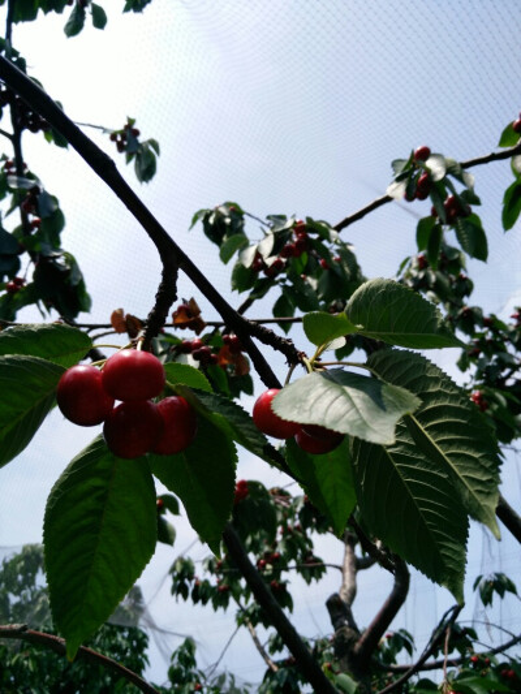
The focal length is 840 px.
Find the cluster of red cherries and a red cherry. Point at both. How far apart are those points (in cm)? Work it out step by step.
Cluster of red cherries: at (133, 406), depth ≈ 31.2 cm
Red cherry: at (133, 375), depth ≈ 30.5 cm
Difference in the image plane ≈ 1.2 cm
Depth difference = 31.2 − 30.5 = 0.7 cm
Total distance = √(difference in the image plane² + depth difference²) = √(1.2² + 0.7²) = 1.4 cm
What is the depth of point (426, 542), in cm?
31.6
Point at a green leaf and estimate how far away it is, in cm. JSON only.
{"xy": [98, 538], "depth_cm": 31.5}
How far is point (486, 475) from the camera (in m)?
0.297
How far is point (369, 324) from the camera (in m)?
0.337
